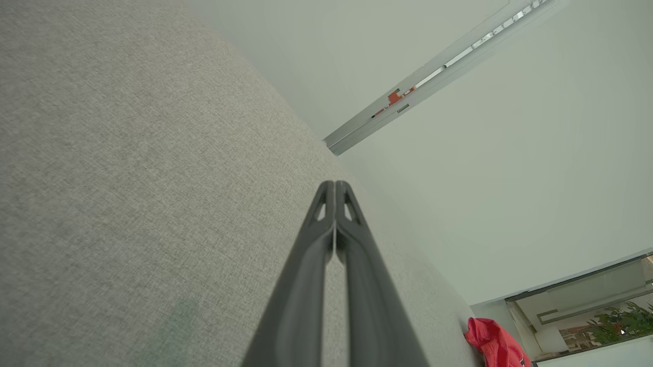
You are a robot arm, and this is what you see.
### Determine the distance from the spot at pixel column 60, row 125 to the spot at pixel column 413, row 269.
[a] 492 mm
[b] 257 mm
a

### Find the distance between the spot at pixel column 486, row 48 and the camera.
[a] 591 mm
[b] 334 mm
a

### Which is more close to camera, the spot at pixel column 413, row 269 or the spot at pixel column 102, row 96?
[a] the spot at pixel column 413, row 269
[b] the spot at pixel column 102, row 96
b

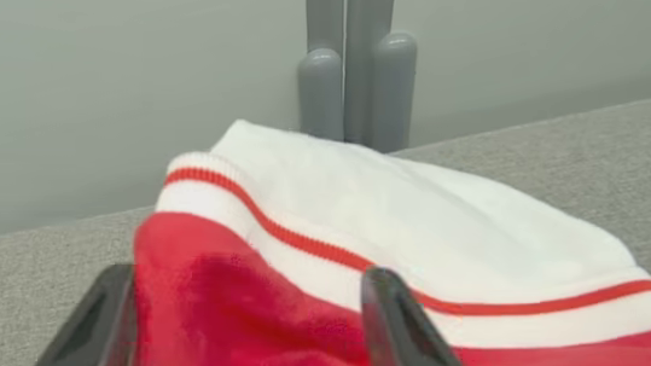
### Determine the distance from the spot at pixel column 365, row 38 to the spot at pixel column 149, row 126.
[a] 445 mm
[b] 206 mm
b

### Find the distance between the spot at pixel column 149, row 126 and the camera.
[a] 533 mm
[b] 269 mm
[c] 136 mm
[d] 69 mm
a

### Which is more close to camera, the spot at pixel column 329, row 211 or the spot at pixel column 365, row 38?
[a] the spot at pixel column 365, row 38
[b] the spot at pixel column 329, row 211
b

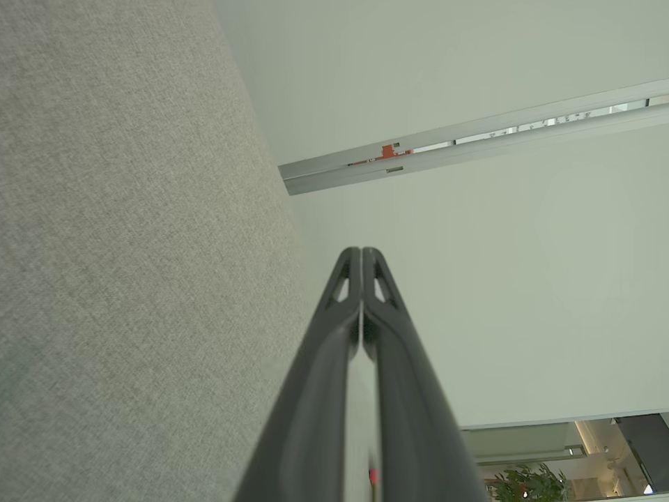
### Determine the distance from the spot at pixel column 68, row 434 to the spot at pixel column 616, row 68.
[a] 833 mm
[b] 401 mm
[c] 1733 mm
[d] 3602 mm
a

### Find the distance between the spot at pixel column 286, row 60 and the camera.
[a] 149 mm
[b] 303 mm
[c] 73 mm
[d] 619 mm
d

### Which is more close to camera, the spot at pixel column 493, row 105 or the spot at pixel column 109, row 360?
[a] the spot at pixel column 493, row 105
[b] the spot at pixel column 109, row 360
b

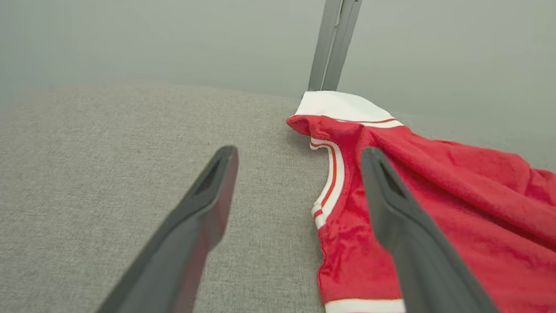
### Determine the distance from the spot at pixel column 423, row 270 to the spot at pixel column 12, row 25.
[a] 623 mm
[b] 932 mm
b

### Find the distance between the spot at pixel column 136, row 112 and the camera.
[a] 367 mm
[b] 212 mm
a

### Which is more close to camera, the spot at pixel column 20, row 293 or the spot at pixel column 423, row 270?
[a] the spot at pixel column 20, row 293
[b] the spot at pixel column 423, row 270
b

